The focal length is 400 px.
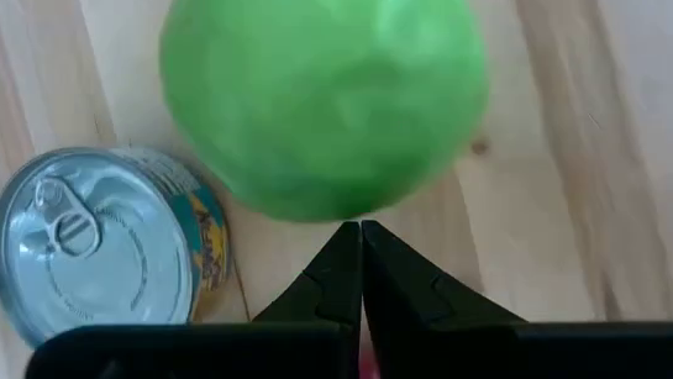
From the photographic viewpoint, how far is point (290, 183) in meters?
0.087

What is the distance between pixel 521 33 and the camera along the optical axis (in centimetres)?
13.5

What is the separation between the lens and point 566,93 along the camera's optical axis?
0.441 ft

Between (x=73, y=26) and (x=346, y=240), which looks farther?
(x=73, y=26)

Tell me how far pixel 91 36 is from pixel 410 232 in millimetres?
157

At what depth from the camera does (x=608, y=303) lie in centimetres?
14.1

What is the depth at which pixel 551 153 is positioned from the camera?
13.8cm

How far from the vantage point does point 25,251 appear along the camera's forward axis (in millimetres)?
149

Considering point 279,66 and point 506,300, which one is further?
point 506,300

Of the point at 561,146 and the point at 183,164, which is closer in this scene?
the point at 561,146

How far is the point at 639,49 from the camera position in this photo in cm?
12.9

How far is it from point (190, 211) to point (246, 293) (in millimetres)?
45

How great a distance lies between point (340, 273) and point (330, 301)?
0.011 meters

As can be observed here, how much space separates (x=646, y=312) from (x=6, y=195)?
23.2 cm

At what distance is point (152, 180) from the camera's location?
13.9cm

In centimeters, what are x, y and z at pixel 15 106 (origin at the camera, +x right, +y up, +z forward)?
(-14.8, 3.8, 18.0)

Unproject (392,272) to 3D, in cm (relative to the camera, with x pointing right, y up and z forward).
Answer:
(1.0, -1.5, 7.6)
